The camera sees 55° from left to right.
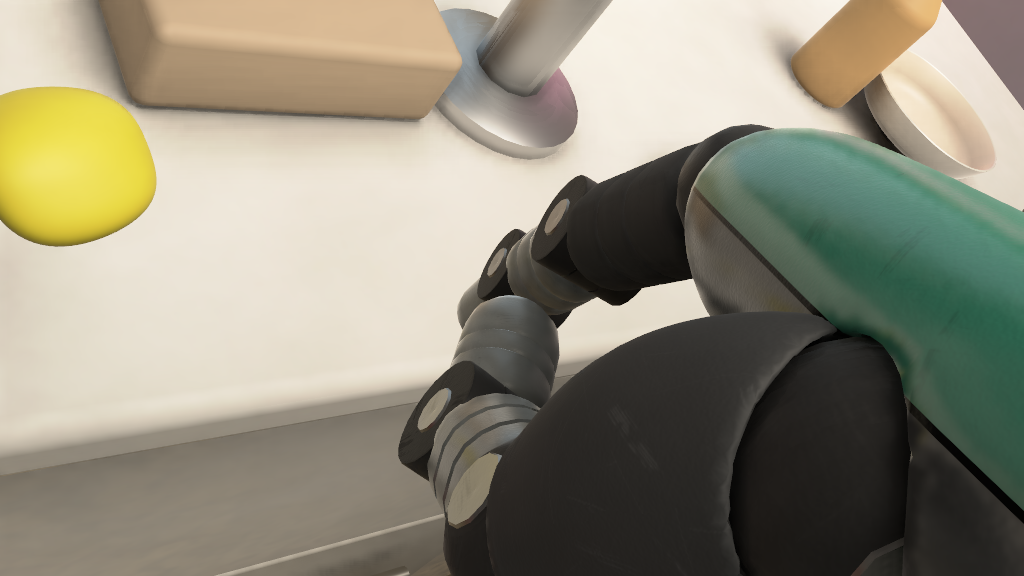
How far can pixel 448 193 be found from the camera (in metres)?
0.575

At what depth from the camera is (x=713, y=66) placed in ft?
2.782

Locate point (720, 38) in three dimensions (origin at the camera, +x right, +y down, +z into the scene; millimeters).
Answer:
(188, -225, 886)

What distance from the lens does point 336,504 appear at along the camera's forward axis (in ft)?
2.592

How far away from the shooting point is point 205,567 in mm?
796

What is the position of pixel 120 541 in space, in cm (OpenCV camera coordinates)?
(-25.9, 16.8, 65.0)

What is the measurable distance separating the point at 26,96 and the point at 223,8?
226mm

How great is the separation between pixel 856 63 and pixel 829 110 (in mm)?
56

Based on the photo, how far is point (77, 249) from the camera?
42.6cm

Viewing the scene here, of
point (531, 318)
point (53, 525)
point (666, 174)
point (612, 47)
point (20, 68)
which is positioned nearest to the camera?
point (666, 174)

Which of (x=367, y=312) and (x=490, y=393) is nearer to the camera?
(x=490, y=393)

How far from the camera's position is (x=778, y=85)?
0.897 metres

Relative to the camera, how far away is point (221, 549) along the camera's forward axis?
30.24 inches

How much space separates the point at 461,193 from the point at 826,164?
0.462 m

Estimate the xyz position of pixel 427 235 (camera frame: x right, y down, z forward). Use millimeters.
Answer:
(-47, -29, 547)

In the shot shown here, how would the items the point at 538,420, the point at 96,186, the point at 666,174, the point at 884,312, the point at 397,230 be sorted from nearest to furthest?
1. the point at 884,312
2. the point at 538,420
3. the point at 666,174
4. the point at 96,186
5. the point at 397,230

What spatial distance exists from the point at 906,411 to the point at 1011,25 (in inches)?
73.02

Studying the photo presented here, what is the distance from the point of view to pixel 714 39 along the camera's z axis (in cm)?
87.8

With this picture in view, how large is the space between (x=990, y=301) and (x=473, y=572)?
0.078 m

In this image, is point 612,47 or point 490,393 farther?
point 612,47

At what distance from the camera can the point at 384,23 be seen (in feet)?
1.767

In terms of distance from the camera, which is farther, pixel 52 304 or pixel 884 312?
pixel 52 304

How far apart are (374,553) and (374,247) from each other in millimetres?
572
